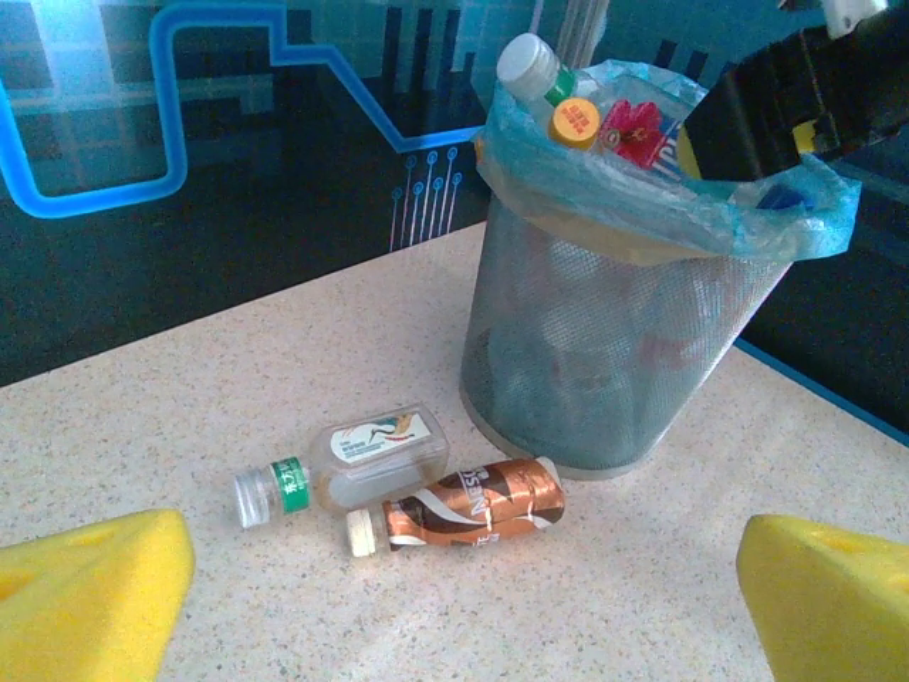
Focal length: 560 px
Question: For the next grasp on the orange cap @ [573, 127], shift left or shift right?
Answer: From what I can see, right.

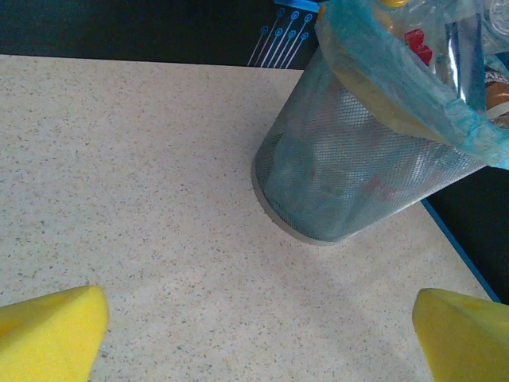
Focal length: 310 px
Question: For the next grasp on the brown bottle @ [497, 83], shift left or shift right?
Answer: From what I can see, right.

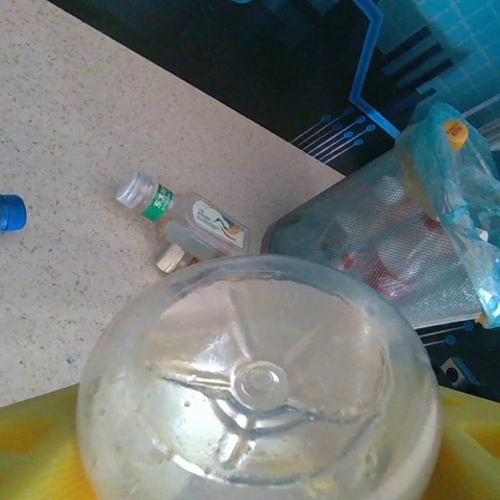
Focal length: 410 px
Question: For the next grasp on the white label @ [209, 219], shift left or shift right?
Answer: From what I can see, left.

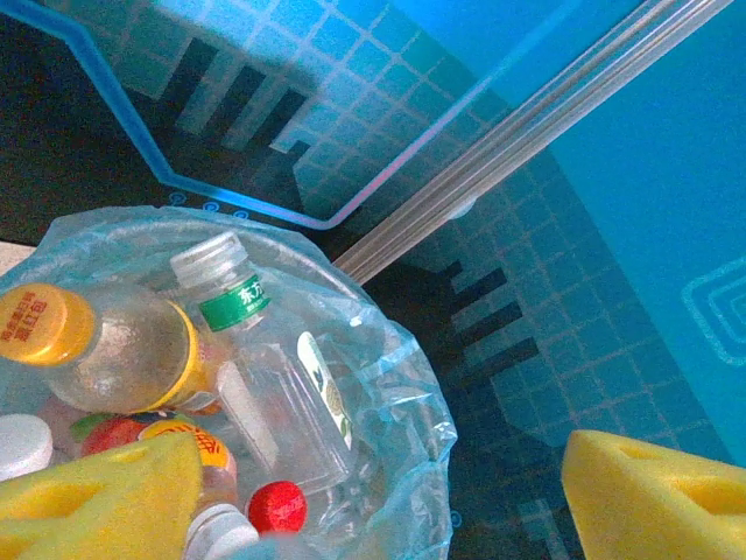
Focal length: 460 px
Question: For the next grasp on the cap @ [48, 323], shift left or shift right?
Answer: From what I can see, left.

